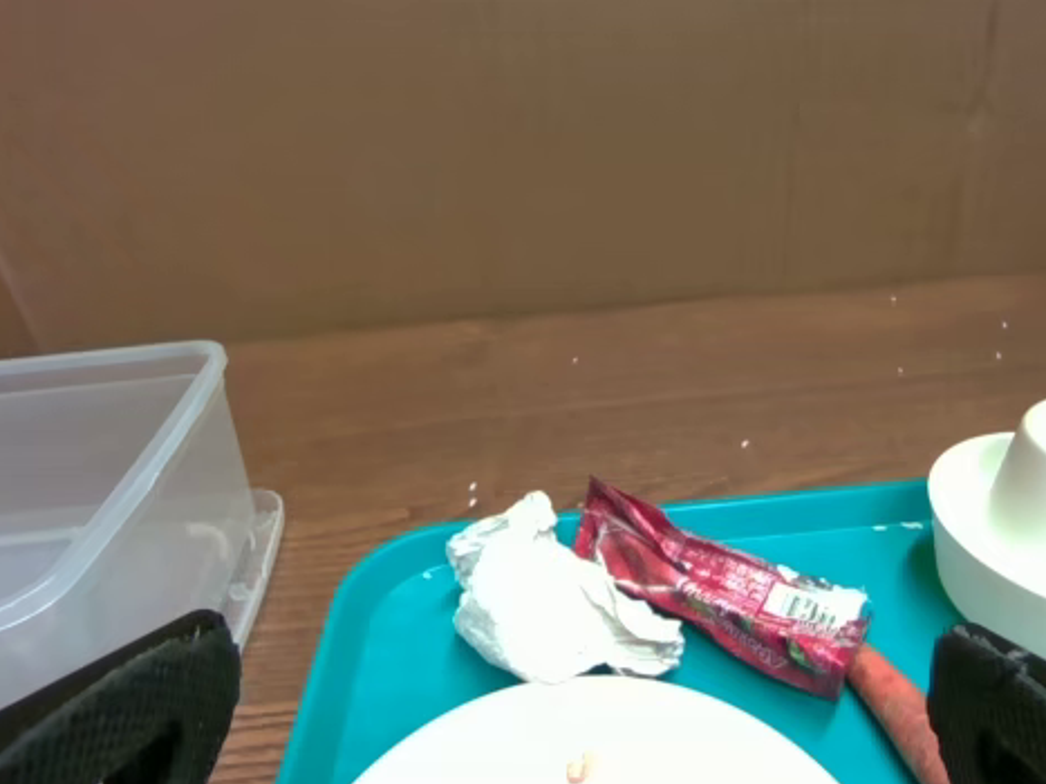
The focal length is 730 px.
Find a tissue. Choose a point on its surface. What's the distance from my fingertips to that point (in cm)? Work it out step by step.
Where the fingertips would meet: at (580, 652), depth ≈ 9.5 cm
Tissue: at (547, 619), depth ≈ 28.1 cm
Forward = object depth - fingertip depth = 28.1 - 9.5 = 18.6 cm
Right of the fingertips ≈ -1.5 cm
Down from the fingertips ≈ 5.3 cm
Distance = sqrt(forward^2 + right^2 + down^2) = sqrt(18.6^2 + (-1.5)^2 + 5.3^2) = 19.4 cm
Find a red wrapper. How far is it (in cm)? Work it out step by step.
Location: (780, 617)
Opposite edges: (579, 533), (857, 651)
Span in pixels = sqrt((857 - 579)^2 + (651 - 533)^2) = 302 px
True span ≈ 13.1 cm
Distance from the camera = focal length * true span / span in pixels = 730 * 13.1 / 302 = 31.7 cm
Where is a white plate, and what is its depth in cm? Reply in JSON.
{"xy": [670, 740], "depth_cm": 24.8}
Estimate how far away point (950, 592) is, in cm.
30.5
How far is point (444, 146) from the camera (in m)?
0.545
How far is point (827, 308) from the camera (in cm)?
58.8
